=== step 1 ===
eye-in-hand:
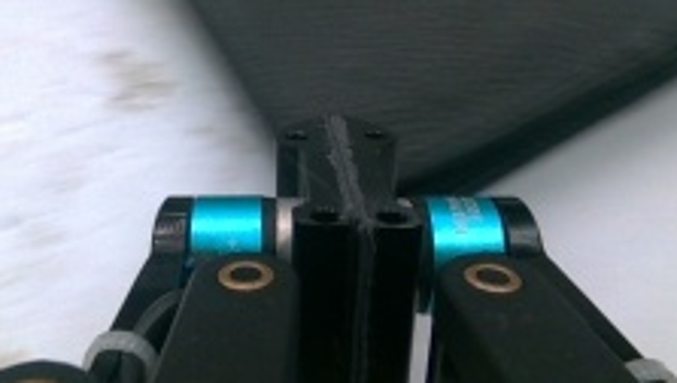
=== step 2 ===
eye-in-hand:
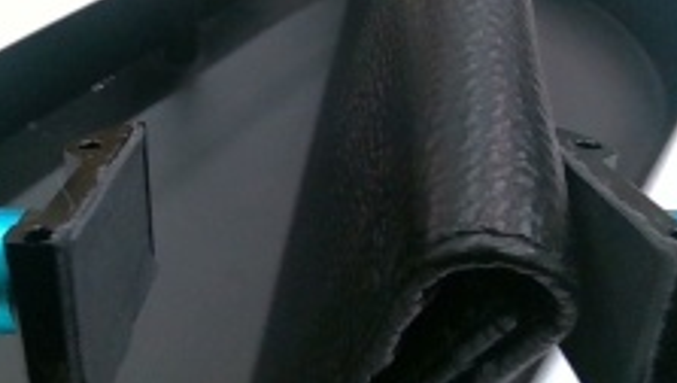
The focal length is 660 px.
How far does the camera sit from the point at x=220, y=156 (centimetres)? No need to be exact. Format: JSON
{"estimate_cm": 19}
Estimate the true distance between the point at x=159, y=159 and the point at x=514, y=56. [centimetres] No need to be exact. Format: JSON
{"estimate_cm": 12}
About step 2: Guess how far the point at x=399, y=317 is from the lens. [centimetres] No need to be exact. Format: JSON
{"estimate_cm": 8}
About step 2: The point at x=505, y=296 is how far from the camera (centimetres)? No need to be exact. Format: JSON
{"estimate_cm": 8}
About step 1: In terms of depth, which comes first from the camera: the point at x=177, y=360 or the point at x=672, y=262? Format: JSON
{"estimate": "point at x=177, y=360"}
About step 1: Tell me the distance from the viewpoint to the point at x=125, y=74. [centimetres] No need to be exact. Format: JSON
{"estimate_cm": 15}
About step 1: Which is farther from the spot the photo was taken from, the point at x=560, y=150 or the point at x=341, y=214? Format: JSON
{"estimate": "point at x=560, y=150"}
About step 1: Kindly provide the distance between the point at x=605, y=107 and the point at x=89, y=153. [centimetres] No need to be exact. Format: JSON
{"estimate_cm": 11}
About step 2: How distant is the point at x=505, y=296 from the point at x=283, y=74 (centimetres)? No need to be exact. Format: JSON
{"estimate_cm": 15}
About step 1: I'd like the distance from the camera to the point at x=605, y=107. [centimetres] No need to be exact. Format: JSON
{"estimate_cm": 14}
